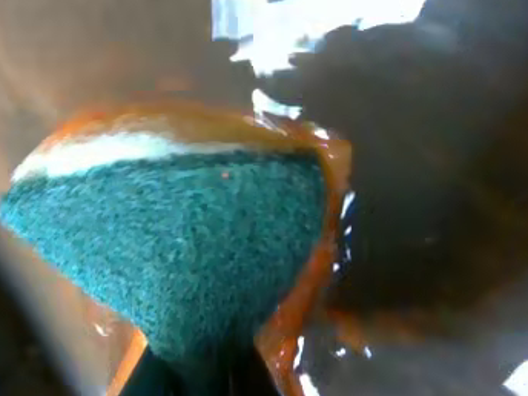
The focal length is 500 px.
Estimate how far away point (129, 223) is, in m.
0.078
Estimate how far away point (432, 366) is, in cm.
8.5
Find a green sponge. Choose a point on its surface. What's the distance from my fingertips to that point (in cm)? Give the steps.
Where the fingertips would meet: at (198, 351), depth ~ 9.5 cm
Green sponge: at (178, 232), depth ~ 7.6 cm
Forward = object depth - fingertip depth = 7.6 - 9.5 = -1.9 cm
Right of the fingertips ~ -0.3 cm
Down from the fingertips ~ -2.5 cm
Distance = sqrt(forward**2 + right**2 + down**2) = sqrt((-1.9)**2 + (-0.3)**2 + (-2.5)**2) = 3.2 cm
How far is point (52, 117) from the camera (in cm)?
9.8
